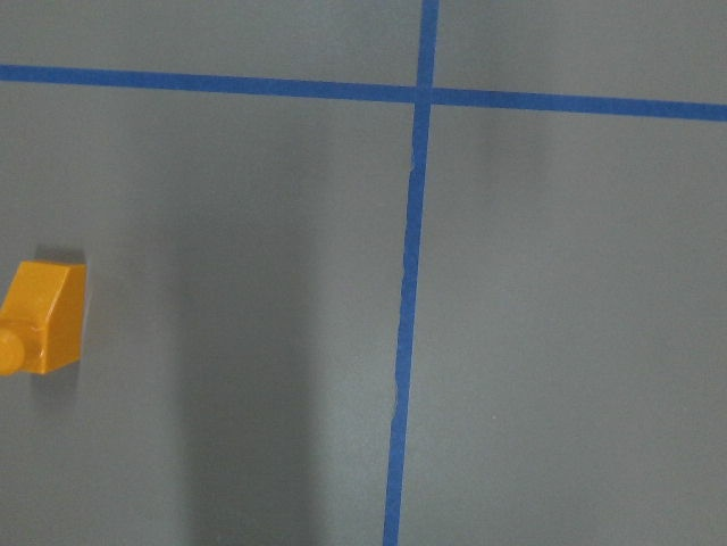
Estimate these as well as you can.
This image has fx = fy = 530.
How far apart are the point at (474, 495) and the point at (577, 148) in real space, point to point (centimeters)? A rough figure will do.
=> 23 centimeters.
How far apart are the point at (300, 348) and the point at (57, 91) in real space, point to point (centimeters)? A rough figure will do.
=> 22 centimeters.
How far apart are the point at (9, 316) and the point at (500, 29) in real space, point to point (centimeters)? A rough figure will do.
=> 34 centimeters.
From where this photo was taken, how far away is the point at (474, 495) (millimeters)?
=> 345 millimeters.
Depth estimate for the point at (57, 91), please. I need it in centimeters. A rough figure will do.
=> 33 centimeters.
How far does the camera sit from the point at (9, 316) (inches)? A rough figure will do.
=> 12 inches.
